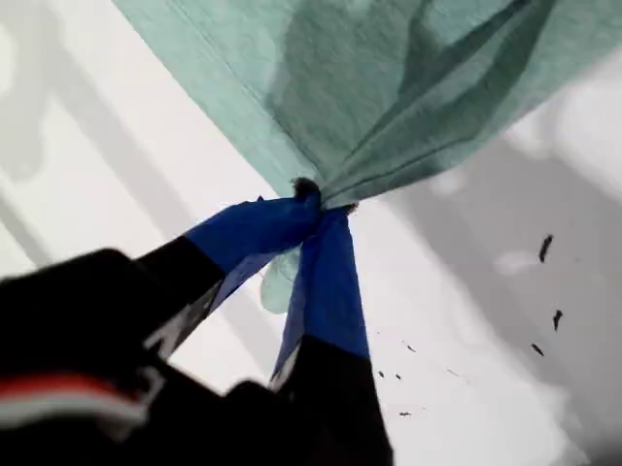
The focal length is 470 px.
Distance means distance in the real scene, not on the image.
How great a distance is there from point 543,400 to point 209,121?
0.20 m

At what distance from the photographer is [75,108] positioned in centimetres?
25.6

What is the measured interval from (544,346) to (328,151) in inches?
4.83

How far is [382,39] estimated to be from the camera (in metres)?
0.17

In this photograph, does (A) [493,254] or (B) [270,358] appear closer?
(A) [493,254]

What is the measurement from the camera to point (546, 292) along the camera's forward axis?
0.623 ft

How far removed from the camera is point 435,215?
194mm

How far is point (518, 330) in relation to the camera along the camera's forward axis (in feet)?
0.67

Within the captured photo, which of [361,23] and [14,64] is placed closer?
[361,23]

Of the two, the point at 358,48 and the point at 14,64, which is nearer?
the point at 358,48

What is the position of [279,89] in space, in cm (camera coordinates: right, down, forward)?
(-1.2, -5.9, 19.6)

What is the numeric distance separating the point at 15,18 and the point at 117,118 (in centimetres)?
7.0

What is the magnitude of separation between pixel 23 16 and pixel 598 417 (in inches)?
12.93

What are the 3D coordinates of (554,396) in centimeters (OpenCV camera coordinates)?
(11.0, 7.3, 21.4)

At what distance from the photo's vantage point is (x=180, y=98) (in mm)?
221

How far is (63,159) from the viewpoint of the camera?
0.932 ft

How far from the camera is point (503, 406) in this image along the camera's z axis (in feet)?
0.76
